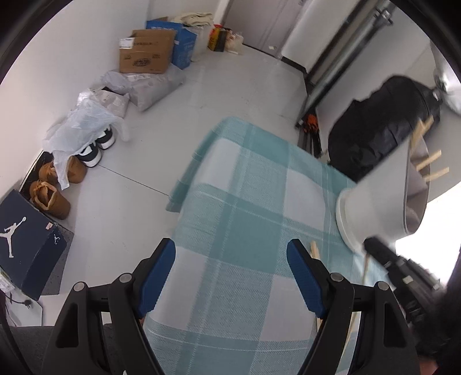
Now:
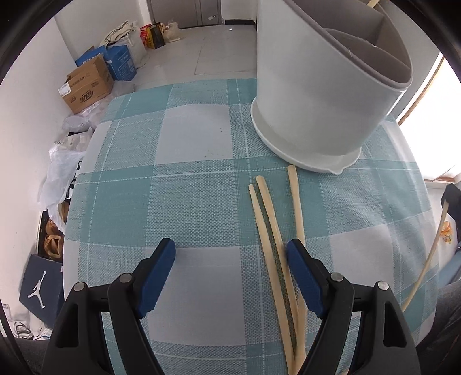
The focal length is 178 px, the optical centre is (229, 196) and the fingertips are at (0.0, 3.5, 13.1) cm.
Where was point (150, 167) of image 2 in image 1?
[280, 216]
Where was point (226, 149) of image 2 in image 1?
[320, 222]
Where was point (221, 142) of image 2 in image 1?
[318, 216]
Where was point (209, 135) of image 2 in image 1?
[312, 207]
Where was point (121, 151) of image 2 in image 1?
[254, 186]
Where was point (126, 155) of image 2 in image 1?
[259, 193]
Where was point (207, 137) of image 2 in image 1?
[311, 209]
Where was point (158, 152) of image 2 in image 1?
[284, 206]
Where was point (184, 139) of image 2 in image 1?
[299, 203]
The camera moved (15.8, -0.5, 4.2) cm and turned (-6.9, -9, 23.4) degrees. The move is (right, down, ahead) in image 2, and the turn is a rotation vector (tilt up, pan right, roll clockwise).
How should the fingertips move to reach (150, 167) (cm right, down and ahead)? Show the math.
In image 1: (280, 216)
Lens distortion: small
With the camera's turn undone = (280, 216) rotated by (6.9, 9, -23.4) degrees = (311, 166)
Shift in x = 311 - 150 = 161 px
Pixels from centre = 311 - 229 = 82 px
Depth = (focal length * move right - pixels from centre * move ahead) / shift = (178 * 15.8 - 82 * 4.2) / 161 = (2812.4 - 344.4) / 161 = 2468 / 161 = 15.3 cm
Right of the camera ~ -7.5 cm
Down from the camera ~ -2.8 cm
From the fingertips = (right, down, depth) - fingertips = (-7.5, -2.8, 15.3) - (0.0, 3.5, 13.1) = (-7.5, -6.3, 2.2) cm
If I closed now, would that point be between the fingertips? no
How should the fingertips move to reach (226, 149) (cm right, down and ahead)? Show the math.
In image 1: (320, 222)
Lens distortion: too large to triangulate
Estimated depth ~ 15.2 cm
Right of the camera ~ -0.3 cm
Down from the camera ~ -4.2 cm
From the fingertips = (right, down, depth) - fingertips = (-0.3, -4.2, 15.2) - (0.0, 3.5, 13.1) = (-0.3, -7.7, 2.1) cm
If I closed now, would that point be between the fingertips? no
